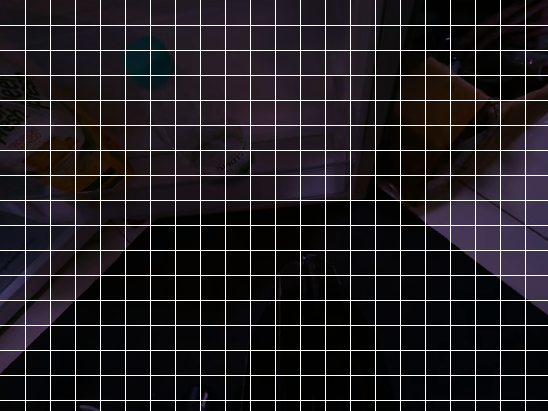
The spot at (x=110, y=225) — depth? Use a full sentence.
From the viewpoint of this photo, the spot at (x=110, y=225) is 789 mm away.

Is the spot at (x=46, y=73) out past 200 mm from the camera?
Yep

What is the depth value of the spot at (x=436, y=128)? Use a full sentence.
The spot at (x=436, y=128) lies at roughly 431 mm from the camera.

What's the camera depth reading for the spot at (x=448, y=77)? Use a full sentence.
From where the picture was taken, the spot at (x=448, y=77) is about 394 mm away.

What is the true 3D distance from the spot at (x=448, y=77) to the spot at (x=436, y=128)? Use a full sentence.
The distance from the spot at (x=448, y=77) to the spot at (x=436, y=128) is 64 mm.

